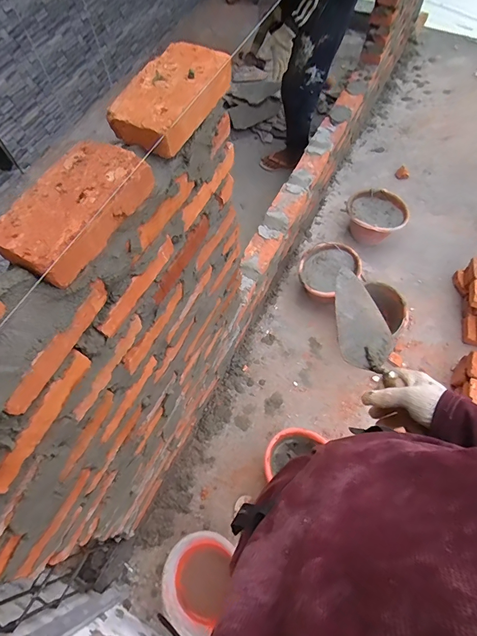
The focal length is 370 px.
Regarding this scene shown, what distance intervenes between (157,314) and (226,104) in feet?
5.975

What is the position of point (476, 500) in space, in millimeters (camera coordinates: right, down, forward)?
(131, 101, 204)

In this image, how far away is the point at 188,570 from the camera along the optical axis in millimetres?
1052

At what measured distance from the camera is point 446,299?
1565mm

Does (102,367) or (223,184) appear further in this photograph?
(223,184)

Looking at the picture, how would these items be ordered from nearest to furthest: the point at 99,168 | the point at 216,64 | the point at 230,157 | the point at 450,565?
the point at 450,565, the point at 99,168, the point at 216,64, the point at 230,157

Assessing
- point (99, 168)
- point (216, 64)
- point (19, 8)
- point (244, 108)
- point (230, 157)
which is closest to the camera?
point (99, 168)

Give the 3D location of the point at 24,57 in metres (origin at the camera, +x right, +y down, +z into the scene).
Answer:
(-0.973, -1.184, 1.683)

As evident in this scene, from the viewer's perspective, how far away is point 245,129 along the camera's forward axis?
2.019m

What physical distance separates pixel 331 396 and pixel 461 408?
37.65 inches

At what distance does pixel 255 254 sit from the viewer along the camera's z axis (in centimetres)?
135.5

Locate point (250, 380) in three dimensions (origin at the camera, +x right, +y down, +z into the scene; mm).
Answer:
(46, 241, 1432)

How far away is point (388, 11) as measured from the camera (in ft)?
5.126

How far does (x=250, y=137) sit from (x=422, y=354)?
4.627ft

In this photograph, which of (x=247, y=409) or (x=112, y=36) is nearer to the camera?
(x=247, y=409)

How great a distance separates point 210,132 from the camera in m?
0.598

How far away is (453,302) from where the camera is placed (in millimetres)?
1558

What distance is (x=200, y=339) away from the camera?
0.982 metres

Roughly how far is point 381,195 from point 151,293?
1338 mm

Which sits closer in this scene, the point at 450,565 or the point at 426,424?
the point at 450,565

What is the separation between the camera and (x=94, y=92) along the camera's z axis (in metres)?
2.113

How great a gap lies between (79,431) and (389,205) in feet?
4.916

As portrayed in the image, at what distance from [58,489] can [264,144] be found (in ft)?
6.217
